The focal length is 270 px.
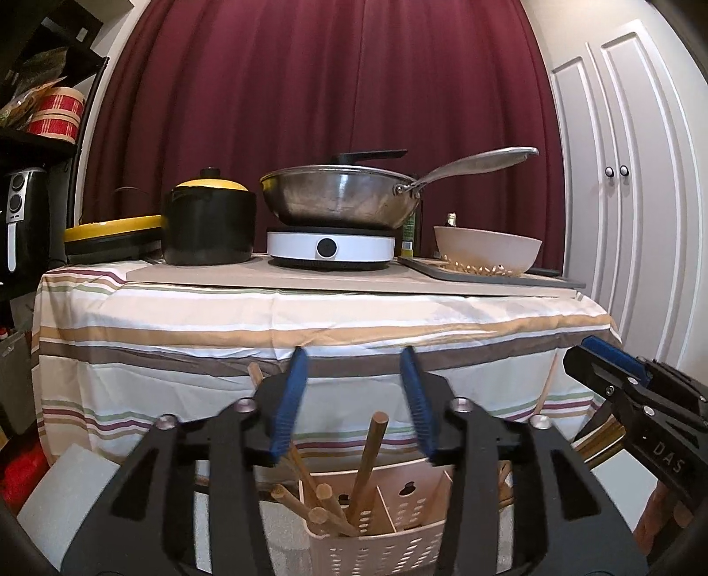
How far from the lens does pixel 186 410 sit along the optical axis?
0.314m

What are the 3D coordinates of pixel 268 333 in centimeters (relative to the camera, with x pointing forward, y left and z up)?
(31.5, 10.3, -5.7)

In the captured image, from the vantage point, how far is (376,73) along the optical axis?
0.699m

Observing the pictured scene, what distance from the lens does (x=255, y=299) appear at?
0.353m

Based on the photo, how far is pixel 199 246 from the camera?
0.448 meters

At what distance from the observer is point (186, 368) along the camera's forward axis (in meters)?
0.303

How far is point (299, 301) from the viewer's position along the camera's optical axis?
0.361m

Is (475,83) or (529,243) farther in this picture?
(475,83)

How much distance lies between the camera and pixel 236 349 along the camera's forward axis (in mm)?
305

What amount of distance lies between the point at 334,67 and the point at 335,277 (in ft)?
2.600

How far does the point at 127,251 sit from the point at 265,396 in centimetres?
56.5

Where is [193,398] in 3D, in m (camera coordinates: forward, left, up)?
(0.312, 0.225, -0.157)

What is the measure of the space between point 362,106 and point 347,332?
0.747 m

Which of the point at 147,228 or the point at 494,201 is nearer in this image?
the point at 147,228

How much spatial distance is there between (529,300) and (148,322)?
0.591 m

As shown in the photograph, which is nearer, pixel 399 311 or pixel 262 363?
pixel 262 363

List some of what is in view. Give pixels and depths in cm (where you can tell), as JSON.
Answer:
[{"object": "beige perforated utensil holder", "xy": [376, 541]}, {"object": "steel wok", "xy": [345, 200], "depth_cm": 40.4}, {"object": "white colander", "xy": [487, 248], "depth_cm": 41.8}, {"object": "striped cloth", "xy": [310, 337], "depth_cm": 32.0}]

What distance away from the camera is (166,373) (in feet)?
0.989
